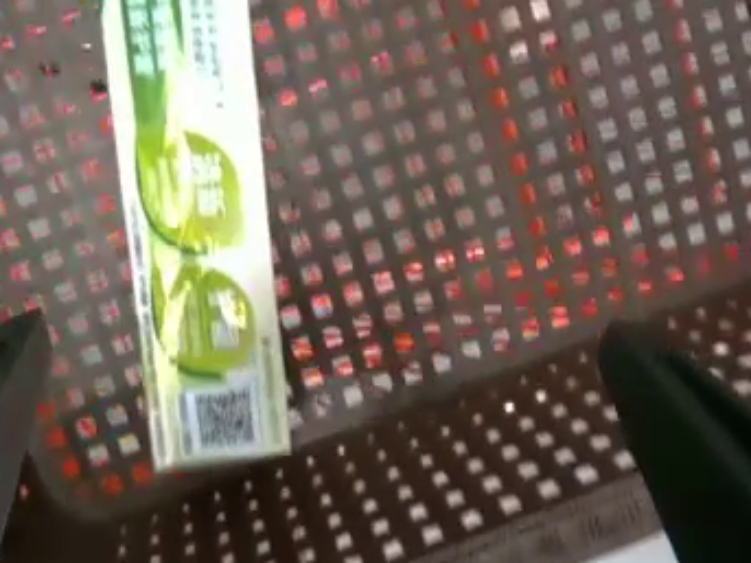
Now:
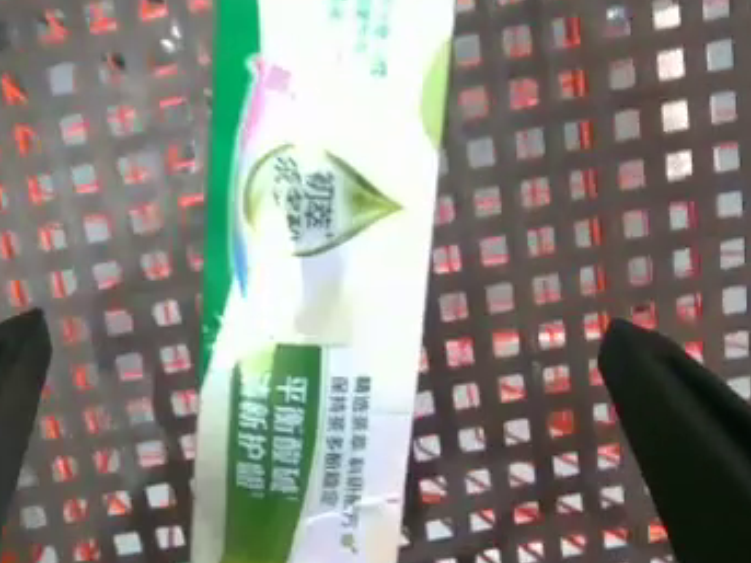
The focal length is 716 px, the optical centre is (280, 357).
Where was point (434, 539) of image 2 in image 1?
[333, 236]
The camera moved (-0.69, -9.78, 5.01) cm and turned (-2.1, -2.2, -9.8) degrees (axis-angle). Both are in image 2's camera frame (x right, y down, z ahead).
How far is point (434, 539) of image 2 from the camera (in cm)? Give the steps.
Same point in image 1: (333, 236)
Lens distortion: small
With the camera's turn undone = (333, 236) rotated by (2.1, 2.2, 9.8) degrees = (383, 222)
Disparity in y = 222 - 539 = -317 px
Pixels from centre = 222 - 357 = -135 px
Depth = (focal length * move down - pixels from centre * move ahead) / disparity = (716 * (-9.78) - (-135) * 5.01) / (-317) = (-7002.48 - (-676.35)) / (-317) = -6326.13 / (-317) = 20.0 cm
